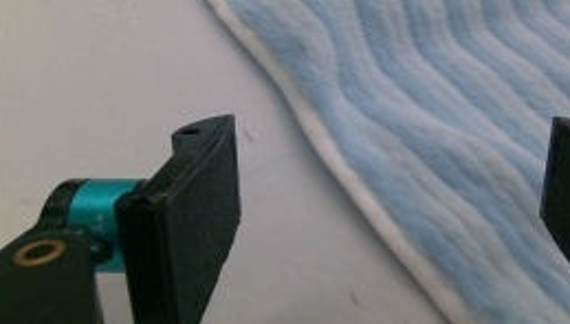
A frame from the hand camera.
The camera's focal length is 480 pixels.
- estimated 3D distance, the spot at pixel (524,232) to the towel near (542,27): 10.9 centimetres
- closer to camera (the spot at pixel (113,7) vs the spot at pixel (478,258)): the spot at pixel (478,258)
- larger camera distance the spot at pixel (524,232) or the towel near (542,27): the towel near (542,27)
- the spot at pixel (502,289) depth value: 12.5 centimetres
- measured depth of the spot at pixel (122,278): 9.9 centimetres
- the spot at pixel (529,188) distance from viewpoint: 14.5 centimetres
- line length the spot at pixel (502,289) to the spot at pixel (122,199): 10.2 centimetres
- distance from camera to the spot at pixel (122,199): 7.2 centimetres
